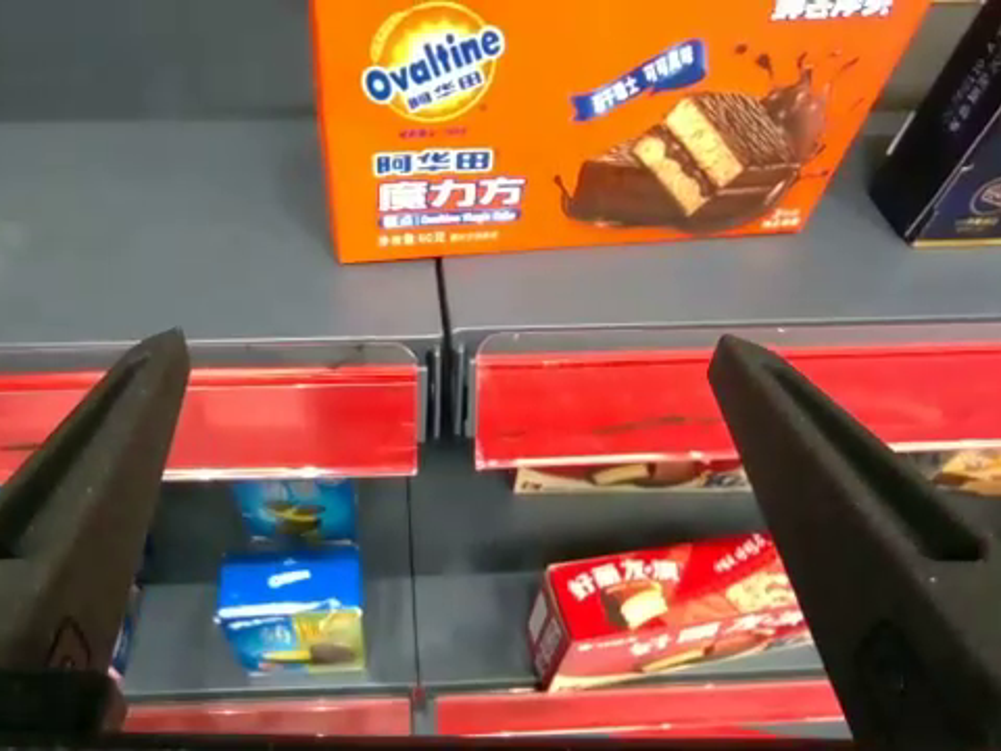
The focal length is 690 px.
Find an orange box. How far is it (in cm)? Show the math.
Location: (597, 126)
Edges: (320, 131), (858, 131)
Apparent span = 858 - 320 = 538 px
Physical span ≈ 19.1 cm
Distance from the camera = focal length * physical span / apparent span = 690 * 19.1 / 538 = 24.5 cm
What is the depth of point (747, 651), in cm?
55.0
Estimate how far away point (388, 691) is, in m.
0.553
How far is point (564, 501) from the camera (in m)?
0.648
